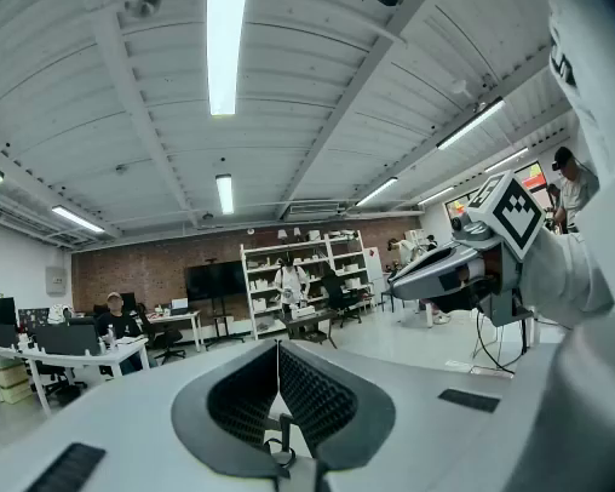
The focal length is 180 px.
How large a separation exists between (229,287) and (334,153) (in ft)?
10.394

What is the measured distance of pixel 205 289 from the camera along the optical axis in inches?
128.96

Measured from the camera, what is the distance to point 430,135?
98.12 inches

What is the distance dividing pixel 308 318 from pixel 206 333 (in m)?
2.742

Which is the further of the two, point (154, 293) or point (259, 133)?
point (154, 293)

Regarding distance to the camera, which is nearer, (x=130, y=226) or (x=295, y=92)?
(x=295, y=92)

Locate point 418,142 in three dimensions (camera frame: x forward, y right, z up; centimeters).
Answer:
(268.8, 191.1, 173.6)

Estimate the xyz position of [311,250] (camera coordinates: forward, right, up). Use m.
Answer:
(4.489, 0.107, -0.104)

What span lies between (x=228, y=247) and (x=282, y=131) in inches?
115.99

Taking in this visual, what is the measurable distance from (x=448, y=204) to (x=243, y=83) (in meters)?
6.213

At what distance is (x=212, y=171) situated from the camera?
2364 millimetres

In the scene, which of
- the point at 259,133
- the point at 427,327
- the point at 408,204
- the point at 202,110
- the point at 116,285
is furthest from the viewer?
the point at 408,204

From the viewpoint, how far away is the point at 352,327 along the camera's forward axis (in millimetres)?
3192

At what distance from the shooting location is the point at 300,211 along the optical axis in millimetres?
4104

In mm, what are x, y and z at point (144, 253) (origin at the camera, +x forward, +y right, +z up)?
(3217, -3700, -167)

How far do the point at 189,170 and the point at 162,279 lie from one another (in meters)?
2.674

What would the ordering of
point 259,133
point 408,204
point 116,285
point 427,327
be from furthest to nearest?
point 408,204, point 116,285, point 427,327, point 259,133

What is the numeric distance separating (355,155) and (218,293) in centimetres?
362.2

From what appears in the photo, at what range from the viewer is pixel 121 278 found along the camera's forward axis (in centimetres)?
287.0

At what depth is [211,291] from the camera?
331.5 cm

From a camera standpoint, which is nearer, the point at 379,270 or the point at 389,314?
the point at 389,314

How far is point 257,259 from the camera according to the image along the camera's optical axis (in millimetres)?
3931

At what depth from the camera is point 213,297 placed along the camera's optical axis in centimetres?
331.2
